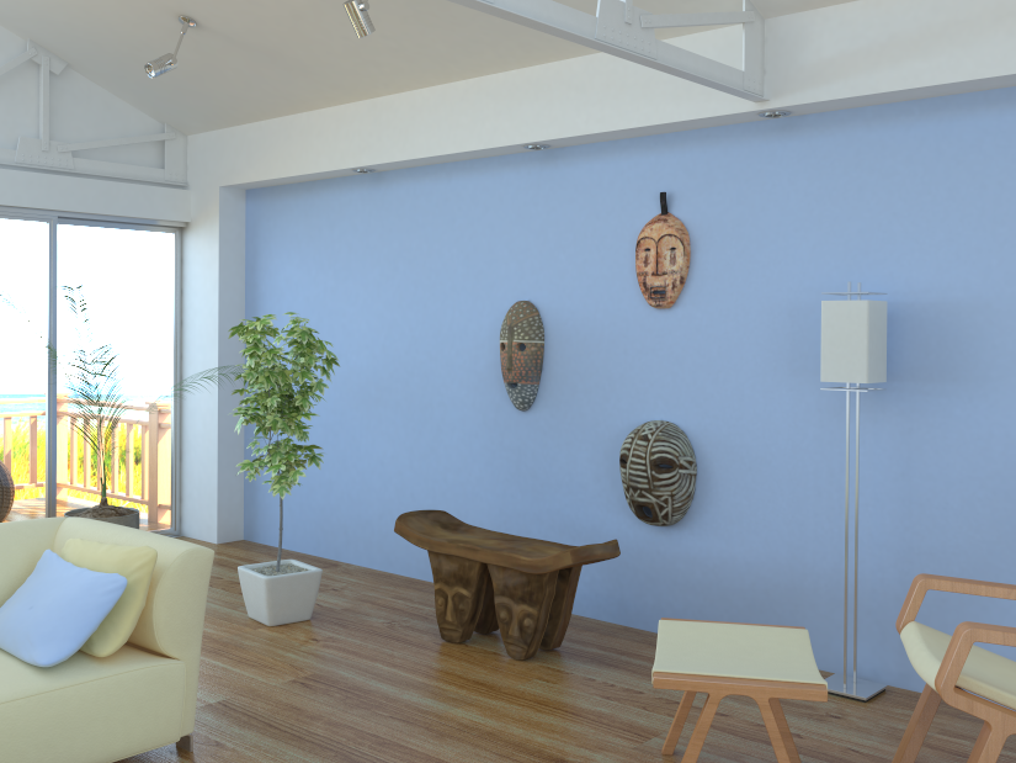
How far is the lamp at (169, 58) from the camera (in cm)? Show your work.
Opposite edges: (193, 18), (151, 78)
Actual size ≈ 36.4 cm
Size in pixels = √((193 − 151)² + (78 − 18)²) = 73 px
Focal length ≈ 1090 px
Distance from the camera = focal length × actual size / size in pixels = 1090 × 36.4 / 73 = 543.5 cm
